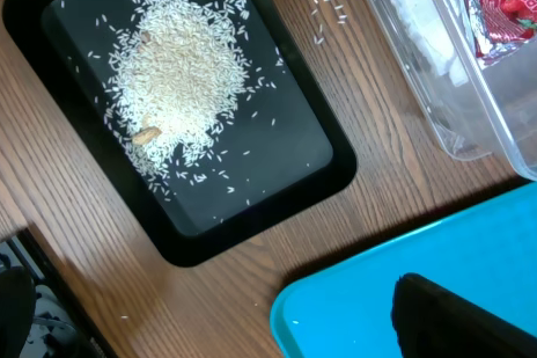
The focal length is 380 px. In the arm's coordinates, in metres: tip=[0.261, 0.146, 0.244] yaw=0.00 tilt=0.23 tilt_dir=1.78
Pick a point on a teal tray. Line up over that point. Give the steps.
Teal tray: at (500, 253)
Going straight down, the gripper lands at: (227, 128)
Gap right in the picture ≈ 0.260 m
Gap up in the picture ≈ -0.113 m
Picture right, in the arm's axes = (cos(yaw), sin(yaw)) = (cos(0.00), sin(0.00)) = (1.000, 0.000)
Picture up, in the arm's axes = (-sin(yaw), cos(yaw)) = (0.000, 1.000)
Move = gap right × picture right + gap up × picture up = 0.260 × (1.000, 0.000) + (-0.113) × (0.000, 1.000) = (0.260, -0.113) m
New position = tip + move = (0.261, 0.146) + (0.260, -0.113) = (0.521, 0.033) m
Length of the move = √(0.260² + (-0.113)²) = 0.283 m
Lined up before moving (within 0.02 m)? 0.283 ≥ 0.02, so no
